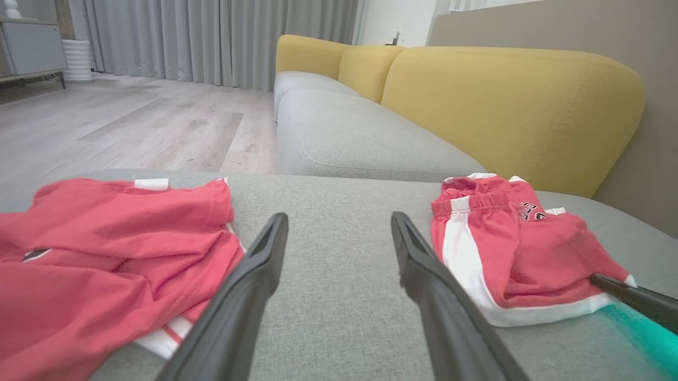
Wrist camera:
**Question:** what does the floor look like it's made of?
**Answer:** wood or wood-look planks

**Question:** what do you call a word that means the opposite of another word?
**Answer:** an antonym

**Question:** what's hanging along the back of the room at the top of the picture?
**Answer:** long grey curtains

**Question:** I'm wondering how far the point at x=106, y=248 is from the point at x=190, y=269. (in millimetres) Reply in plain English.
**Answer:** Straight line: 53 mm.

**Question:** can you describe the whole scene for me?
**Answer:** a gripper is reaching over a sofa seat with some red and white clothes lying on either side. the sofa curves away with a yellow backrest, and behind it there's a bright room with a pale floor, curtains and a cabinet in the corner.

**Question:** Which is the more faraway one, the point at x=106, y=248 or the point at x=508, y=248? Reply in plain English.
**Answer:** The point at x=508, y=248 sits farther back.

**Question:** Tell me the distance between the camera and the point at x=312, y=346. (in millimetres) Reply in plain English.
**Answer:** It's about 168 mm away.

